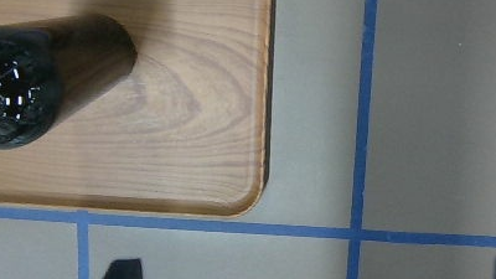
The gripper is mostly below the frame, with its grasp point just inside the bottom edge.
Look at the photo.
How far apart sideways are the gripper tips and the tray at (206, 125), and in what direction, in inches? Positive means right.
-2.6
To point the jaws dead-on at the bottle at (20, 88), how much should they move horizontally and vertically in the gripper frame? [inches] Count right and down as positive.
(-5.9, -1.1)
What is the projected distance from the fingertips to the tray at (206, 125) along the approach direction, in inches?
12.8
